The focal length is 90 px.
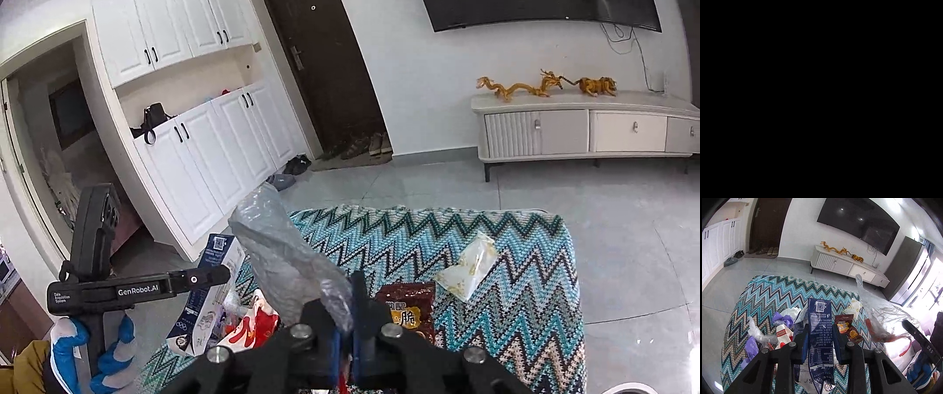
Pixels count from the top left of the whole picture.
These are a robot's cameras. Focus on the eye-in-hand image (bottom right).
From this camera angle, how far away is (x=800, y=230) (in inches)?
42.56

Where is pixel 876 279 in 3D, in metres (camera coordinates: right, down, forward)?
(1.149, -0.488, 1.649)

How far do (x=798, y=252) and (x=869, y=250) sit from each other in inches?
52.91

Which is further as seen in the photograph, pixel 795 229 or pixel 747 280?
pixel 795 229

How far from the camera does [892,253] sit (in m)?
1.460

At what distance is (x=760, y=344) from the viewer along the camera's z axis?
0.179 meters

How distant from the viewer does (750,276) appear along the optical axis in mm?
988

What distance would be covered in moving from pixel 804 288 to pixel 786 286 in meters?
0.078

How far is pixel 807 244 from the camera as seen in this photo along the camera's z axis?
1.279m

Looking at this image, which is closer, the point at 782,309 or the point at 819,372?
the point at 819,372

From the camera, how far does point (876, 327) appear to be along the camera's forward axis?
0.131 meters

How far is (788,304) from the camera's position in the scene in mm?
310

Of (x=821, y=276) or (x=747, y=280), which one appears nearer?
(x=747, y=280)

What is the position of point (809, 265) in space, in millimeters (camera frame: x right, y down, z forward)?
(-212, -677, 1563)

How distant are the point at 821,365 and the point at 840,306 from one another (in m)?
0.312

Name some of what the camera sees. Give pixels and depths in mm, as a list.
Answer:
- white TV cabinet (846, 266): 1375 mm
- zigzag-patterned table cover (769, 300): 291 mm
- red-white carton (784, 333): 199 mm
- white-yellow wrapper (854, 306): 369 mm
- dark blue milk carton (820, 323): 110 mm
- brown snack packet (846, 327): 315 mm

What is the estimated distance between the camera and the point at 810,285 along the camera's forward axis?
0.413m

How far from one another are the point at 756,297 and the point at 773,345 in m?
0.187
